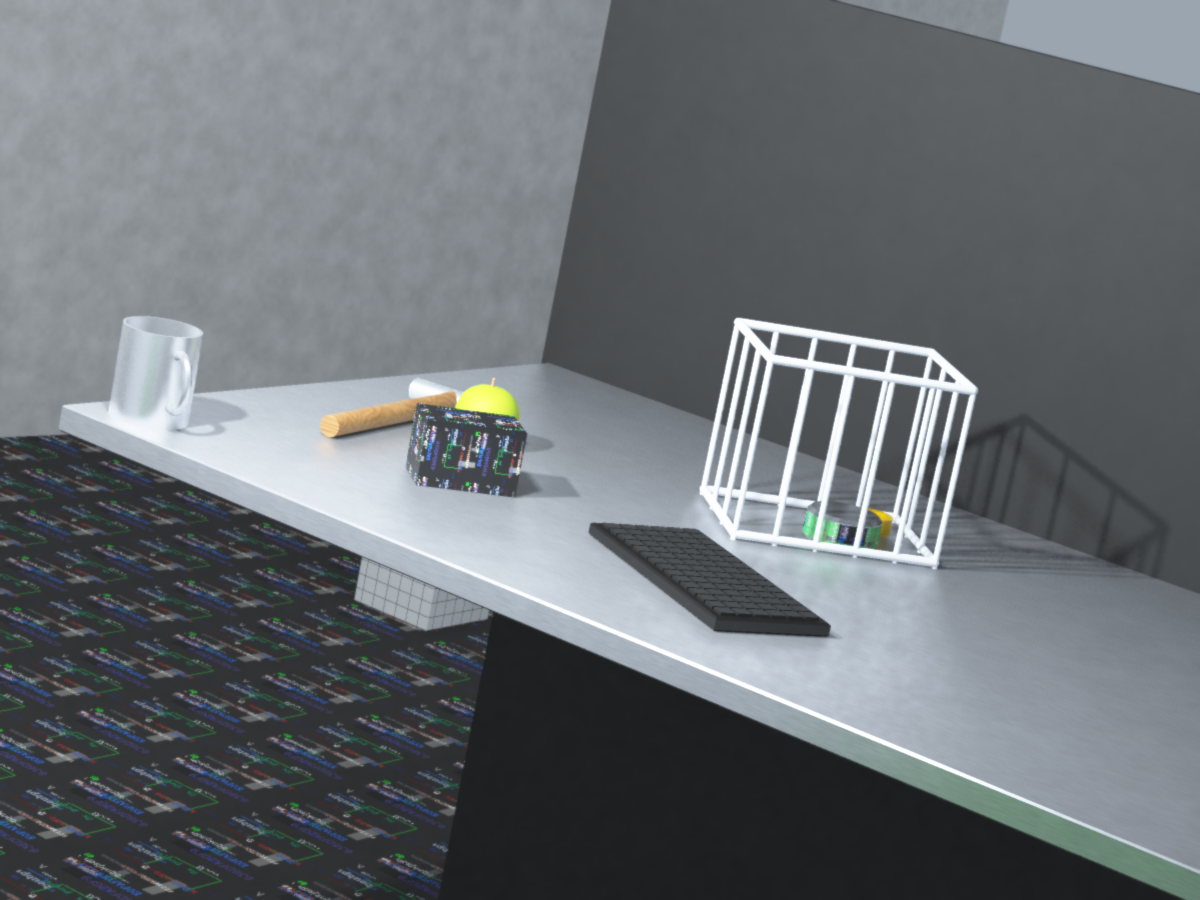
What's the as-the-crow-flies distance from the keyboard near (708, 580) to point (396, 409)?
Around 58 centimetres.
What distance separates the keyboard near (708, 580) from the camera?
Around 315 centimetres.
In this picture, how far from the camera is the can near (842, 524)?
Around 342 centimetres.
the camera and point (672, 542) less than 520 centimetres apart?
Yes.
Distance from the can near (842, 524) to the box near (466, 450)?
Around 42 centimetres.
